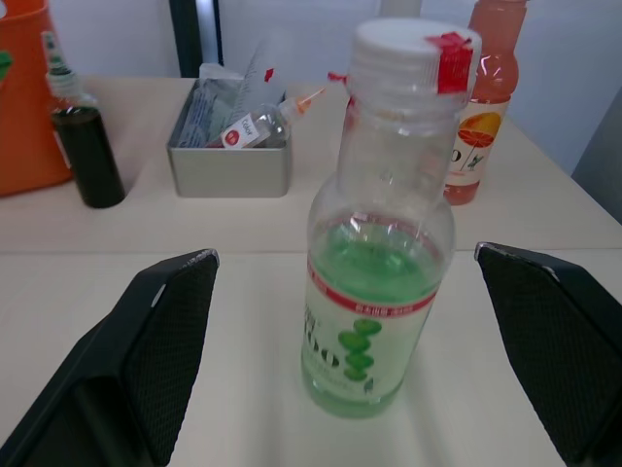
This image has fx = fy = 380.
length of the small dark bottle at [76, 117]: 14.2 cm
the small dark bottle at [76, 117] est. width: 3.5 cm
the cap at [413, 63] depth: 9.9 cm
